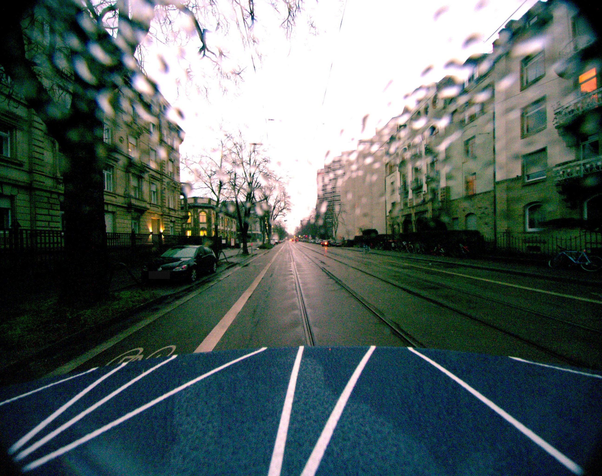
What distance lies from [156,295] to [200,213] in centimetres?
3595

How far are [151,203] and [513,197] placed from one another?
33138 millimetres

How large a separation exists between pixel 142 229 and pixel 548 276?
2869 centimetres

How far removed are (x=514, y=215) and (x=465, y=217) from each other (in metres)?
4.50

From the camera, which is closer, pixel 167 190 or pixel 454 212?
pixel 454 212

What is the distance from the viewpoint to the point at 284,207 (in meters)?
49.8

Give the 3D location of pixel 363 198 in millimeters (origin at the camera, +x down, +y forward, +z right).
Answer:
(-10288, 51538, 14973)

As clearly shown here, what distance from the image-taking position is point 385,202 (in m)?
43.0

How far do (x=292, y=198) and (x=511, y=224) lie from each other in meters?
38.6

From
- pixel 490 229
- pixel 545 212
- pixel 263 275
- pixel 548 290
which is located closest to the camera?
pixel 548 290

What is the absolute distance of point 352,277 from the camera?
8991 millimetres

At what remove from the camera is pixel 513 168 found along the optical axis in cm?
1630

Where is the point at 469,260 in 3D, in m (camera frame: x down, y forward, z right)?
(1.28, 13.11, 10.37)

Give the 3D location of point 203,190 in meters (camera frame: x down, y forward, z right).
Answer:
(-3.29, 14.01, -6.54)

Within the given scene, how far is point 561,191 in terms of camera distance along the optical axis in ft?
41.1

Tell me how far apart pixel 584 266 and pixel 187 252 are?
15.7 metres

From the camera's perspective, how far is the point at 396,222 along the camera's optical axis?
31906 mm

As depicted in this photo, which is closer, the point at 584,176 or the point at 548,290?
the point at 548,290

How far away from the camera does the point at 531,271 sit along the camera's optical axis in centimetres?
905

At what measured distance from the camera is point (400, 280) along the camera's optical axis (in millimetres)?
8156

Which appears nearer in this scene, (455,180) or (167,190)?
(455,180)

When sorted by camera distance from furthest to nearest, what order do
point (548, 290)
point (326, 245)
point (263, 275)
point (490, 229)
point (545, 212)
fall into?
1. point (326, 245)
2. point (490, 229)
3. point (545, 212)
4. point (263, 275)
5. point (548, 290)

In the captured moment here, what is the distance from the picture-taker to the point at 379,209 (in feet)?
143
